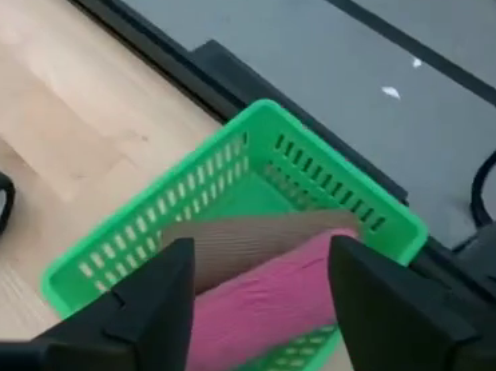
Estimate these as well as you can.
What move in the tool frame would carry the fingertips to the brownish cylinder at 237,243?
left: 0.1 inches / down: 2.0 inches / forward: 3.8 inches
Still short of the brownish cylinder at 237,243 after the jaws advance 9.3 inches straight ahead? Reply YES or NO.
NO
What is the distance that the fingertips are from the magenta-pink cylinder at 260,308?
3.4 inches
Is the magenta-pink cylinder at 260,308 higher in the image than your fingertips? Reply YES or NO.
NO
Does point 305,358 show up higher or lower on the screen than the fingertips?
lower
